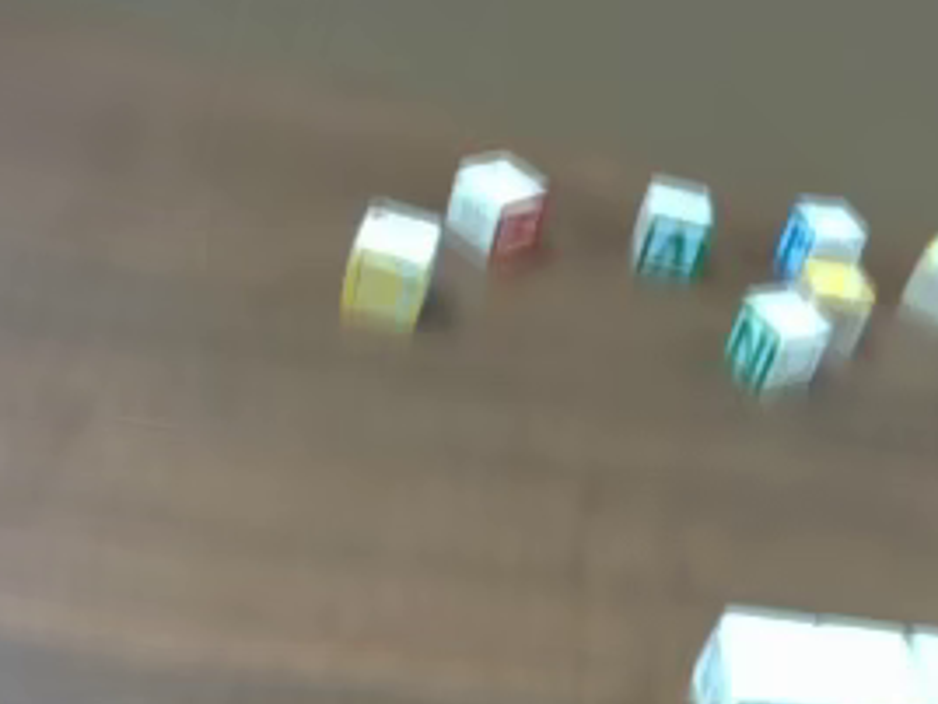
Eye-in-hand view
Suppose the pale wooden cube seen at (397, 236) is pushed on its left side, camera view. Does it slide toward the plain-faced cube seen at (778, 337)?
yes
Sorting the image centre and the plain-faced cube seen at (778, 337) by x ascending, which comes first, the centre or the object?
the centre
